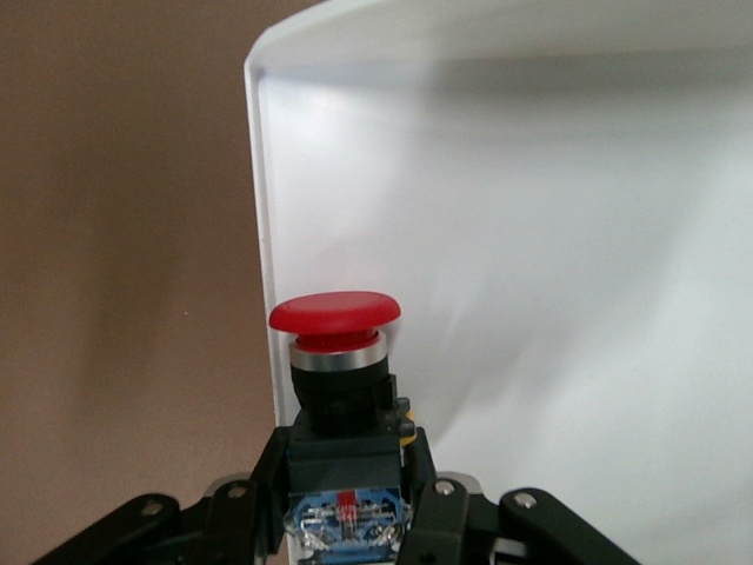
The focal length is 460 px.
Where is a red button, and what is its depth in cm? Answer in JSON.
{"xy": [331, 323], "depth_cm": 12.7}
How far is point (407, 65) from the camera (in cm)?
15.8
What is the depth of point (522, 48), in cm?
15.9
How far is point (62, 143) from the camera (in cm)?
29.0
